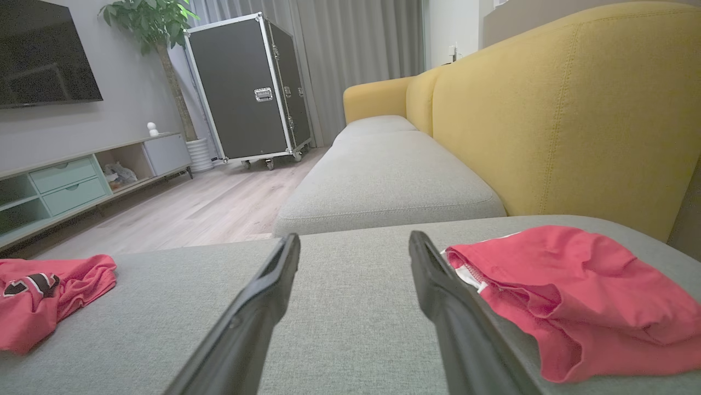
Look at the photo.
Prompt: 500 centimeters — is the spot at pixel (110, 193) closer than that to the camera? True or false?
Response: true

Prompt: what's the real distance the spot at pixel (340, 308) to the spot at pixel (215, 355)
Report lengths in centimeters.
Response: approximately 22.1 centimeters

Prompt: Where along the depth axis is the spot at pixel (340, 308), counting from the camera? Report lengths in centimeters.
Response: approximately 27.4 centimeters

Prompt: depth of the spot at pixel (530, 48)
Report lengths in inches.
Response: approximately 21.3 inches

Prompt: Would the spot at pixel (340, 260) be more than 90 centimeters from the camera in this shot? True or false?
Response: false

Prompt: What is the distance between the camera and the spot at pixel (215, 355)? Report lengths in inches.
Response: approximately 2.4 inches

